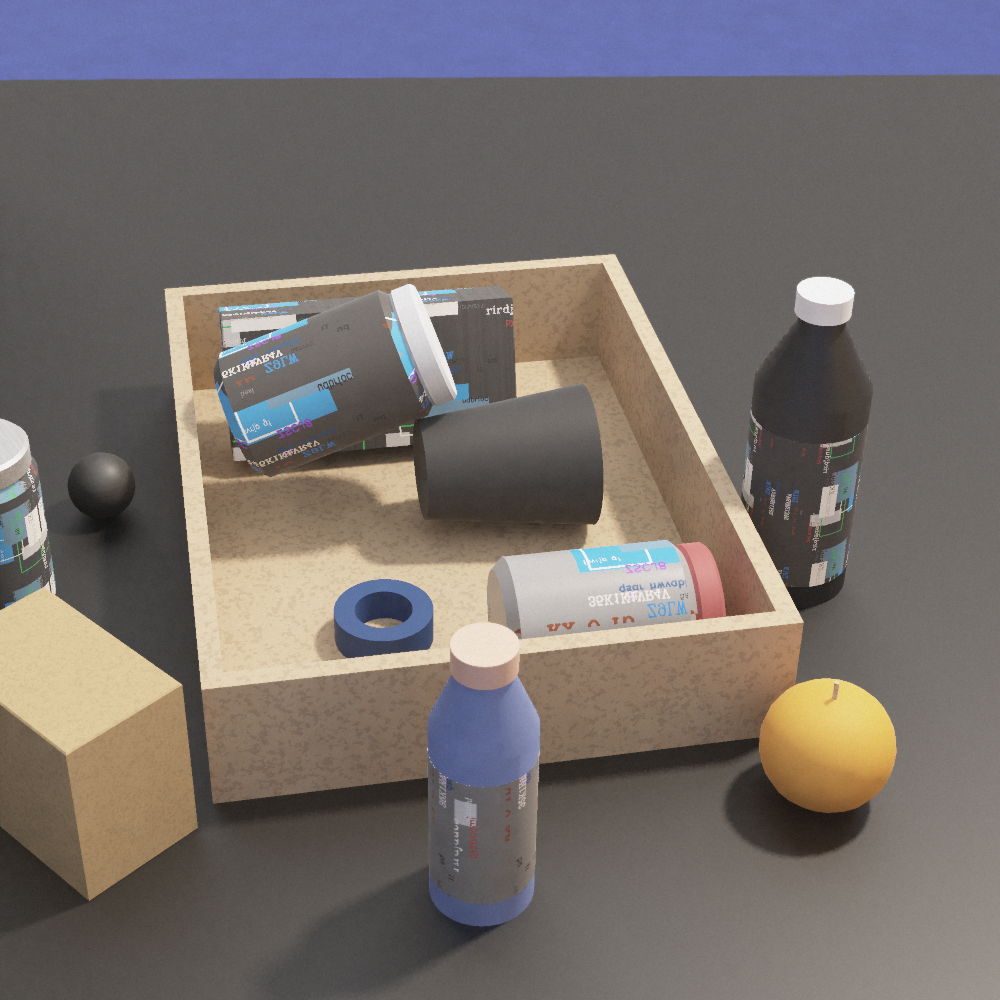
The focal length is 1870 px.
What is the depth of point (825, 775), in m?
0.897
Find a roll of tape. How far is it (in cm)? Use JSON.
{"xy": [379, 606], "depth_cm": 104.5}
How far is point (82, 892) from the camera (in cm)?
87.8
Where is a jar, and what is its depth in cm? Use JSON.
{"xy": [333, 380], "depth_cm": 104.9}
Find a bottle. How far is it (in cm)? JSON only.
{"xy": [483, 781], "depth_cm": 81.6}
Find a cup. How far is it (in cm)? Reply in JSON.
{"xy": [513, 461], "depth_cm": 106.9}
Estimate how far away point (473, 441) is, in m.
1.071
